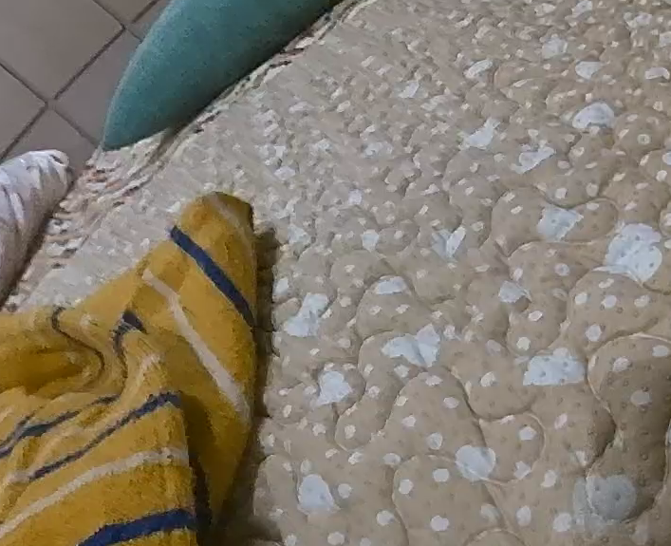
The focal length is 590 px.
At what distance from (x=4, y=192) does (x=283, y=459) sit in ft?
4.03

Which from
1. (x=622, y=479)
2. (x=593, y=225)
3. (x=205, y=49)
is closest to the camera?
(x=622, y=479)

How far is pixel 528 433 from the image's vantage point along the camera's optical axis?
0.12m

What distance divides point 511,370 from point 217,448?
8.4 cm

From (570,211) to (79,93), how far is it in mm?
2206

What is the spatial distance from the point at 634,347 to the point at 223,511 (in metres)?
0.11

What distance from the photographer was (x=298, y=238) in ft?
0.83

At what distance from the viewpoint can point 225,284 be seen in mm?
209

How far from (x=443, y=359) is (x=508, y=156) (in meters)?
0.09

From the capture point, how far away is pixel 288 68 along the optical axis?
1.879 feet

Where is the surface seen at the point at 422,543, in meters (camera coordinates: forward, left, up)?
(0.111, -0.020, -0.053)

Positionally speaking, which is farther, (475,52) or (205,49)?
(205,49)

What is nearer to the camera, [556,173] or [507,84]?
[556,173]

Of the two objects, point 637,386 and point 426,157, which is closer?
point 637,386

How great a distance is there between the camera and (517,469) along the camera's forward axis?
110mm

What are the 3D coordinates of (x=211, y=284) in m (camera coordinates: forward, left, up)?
(0.211, 0.045, -0.004)

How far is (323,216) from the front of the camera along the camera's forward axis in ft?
0.84

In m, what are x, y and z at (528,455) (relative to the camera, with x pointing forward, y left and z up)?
(0.111, -0.041, -0.034)

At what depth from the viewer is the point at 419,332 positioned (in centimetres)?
16.0

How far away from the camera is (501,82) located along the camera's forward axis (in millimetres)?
239

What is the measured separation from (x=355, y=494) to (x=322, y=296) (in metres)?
0.08

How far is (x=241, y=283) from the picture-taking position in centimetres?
21.1

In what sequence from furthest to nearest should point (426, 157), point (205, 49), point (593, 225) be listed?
1. point (205, 49)
2. point (426, 157)
3. point (593, 225)
